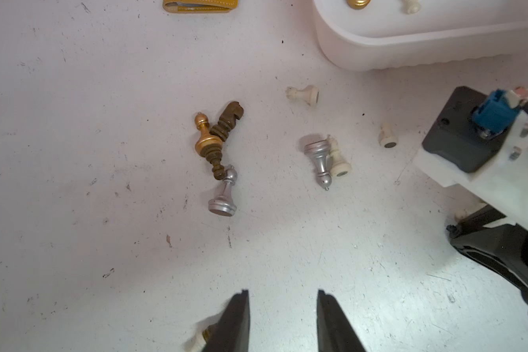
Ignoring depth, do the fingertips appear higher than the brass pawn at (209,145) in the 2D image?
No.
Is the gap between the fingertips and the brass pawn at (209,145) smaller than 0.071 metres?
No.
